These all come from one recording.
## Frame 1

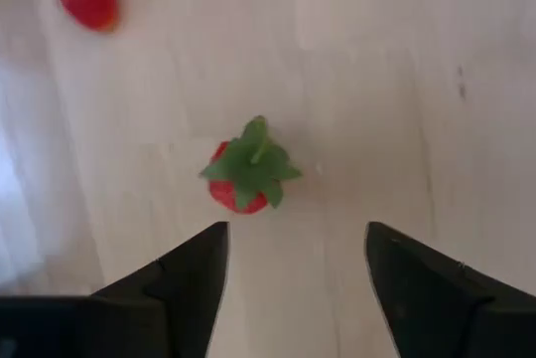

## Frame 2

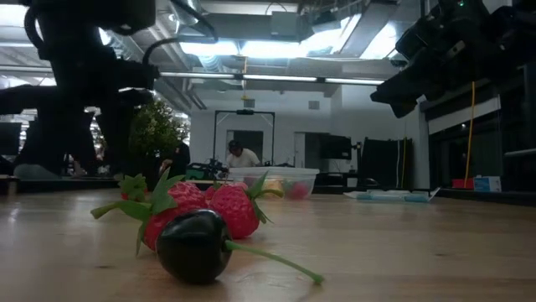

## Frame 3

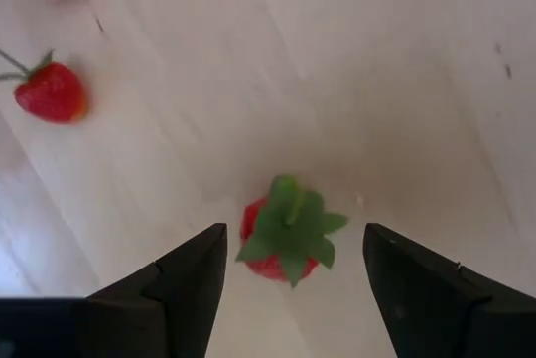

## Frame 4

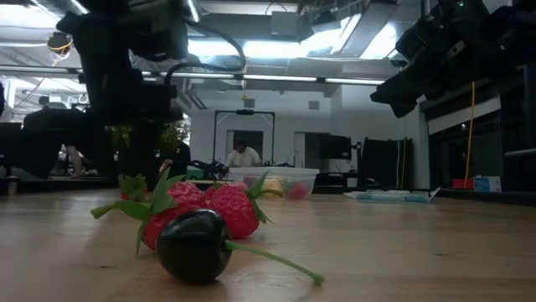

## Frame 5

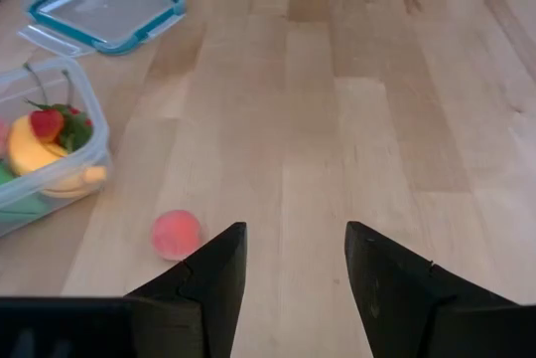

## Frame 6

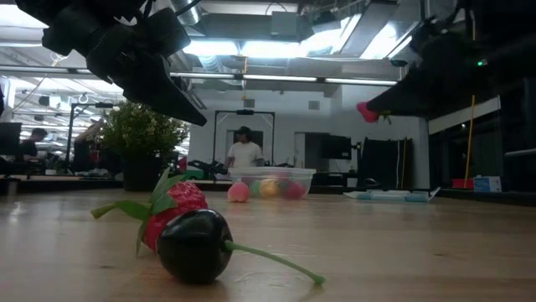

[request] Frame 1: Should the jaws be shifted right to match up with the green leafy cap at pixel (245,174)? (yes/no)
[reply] no
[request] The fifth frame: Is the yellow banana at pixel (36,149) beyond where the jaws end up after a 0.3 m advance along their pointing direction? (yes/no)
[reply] no
